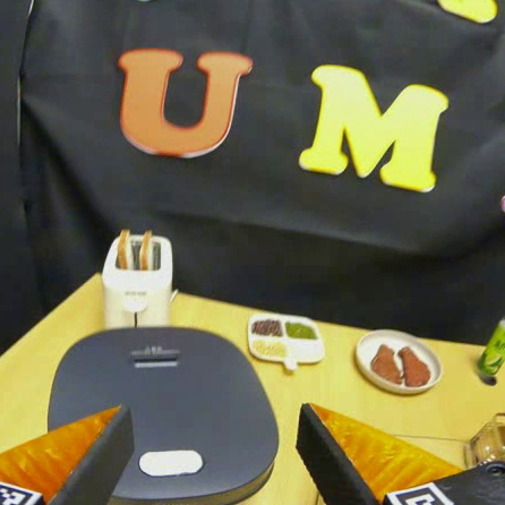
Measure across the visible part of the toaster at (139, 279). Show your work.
Physical span ≈ 11.1 cm
Edges: (102, 279), (171, 279)
Apparent span = 171 - 102 = 69 px
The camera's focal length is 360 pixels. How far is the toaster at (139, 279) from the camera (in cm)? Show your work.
Depth = focal length × physical span / apparent span = 360 × 11.1 / 69 = 57.9 cm
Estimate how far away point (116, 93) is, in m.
0.73
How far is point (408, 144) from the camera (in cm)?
72.2
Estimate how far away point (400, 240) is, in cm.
80.7
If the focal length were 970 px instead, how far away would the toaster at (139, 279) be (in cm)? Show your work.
Depth = focal length × physical span / apparent span = 970 × 11.1 / 69 = 156.0 cm
